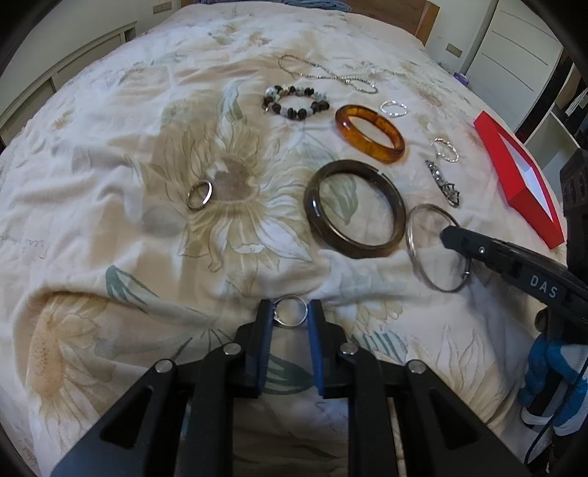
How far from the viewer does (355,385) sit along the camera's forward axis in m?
0.061

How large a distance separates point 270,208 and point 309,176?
3.9 cm

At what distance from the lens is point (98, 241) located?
0.285 ft

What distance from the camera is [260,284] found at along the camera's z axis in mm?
112

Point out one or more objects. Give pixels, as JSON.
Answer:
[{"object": "plain ring", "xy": [199, 195]}, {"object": "red open box", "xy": [521, 176]}, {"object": "silver chain necklace", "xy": [326, 73]}, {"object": "amber bangle", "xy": [369, 132]}, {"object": "dark olive bangle", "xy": [352, 205]}, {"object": "beaded bracelet", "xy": [294, 100]}]

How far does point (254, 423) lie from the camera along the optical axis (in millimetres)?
79

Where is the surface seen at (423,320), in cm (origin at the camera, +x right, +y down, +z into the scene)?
(7.6, 4.2, 10.9)

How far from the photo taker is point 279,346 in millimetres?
100

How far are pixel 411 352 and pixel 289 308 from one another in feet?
0.236

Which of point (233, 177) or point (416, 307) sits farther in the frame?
point (233, 177)

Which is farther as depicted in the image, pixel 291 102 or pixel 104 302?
pixel 291 102

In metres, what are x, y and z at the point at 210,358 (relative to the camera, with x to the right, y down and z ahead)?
(-0.030, 0.041, 0.072)

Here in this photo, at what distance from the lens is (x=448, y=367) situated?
3.54 inches

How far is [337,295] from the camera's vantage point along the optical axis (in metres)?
0.114

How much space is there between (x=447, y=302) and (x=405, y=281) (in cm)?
3.2

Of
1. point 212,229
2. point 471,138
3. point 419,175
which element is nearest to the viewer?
point 212,229

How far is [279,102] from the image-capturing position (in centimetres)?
19.6

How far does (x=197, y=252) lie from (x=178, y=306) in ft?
0.103
